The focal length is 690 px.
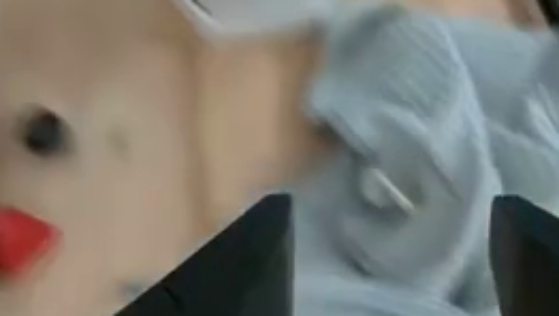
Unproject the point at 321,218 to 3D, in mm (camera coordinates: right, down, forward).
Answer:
(23, 32, 377)

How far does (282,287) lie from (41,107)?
0.35m

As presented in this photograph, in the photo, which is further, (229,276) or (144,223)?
(144,223)

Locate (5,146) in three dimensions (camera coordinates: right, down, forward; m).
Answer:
(-0.150, -0.007, 0.397)

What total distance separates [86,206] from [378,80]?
0.17 m

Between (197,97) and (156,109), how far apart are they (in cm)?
2.4

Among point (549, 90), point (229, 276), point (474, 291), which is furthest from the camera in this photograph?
point (549, 90)

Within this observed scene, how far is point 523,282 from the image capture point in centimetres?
9.2

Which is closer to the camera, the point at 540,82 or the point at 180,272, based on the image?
the point at 180,272

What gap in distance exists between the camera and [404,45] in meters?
0.39

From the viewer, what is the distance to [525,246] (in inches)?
3.54

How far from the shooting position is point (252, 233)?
0.09m

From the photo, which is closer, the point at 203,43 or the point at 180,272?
the point at 180,272

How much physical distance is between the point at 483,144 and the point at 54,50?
262mm

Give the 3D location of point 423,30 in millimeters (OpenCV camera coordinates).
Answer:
(84, -74, 393)

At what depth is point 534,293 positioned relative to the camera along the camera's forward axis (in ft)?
0.29

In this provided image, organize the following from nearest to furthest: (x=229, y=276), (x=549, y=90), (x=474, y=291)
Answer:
(x=229, y=276)
(x=474, y=291)
(x=549, y=90)

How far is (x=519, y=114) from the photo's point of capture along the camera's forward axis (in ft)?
1.24

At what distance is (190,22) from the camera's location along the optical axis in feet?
1.43

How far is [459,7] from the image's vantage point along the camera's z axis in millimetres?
448

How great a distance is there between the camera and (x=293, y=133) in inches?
15.79

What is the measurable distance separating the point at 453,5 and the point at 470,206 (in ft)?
0.58

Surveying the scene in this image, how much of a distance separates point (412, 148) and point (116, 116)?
175mm
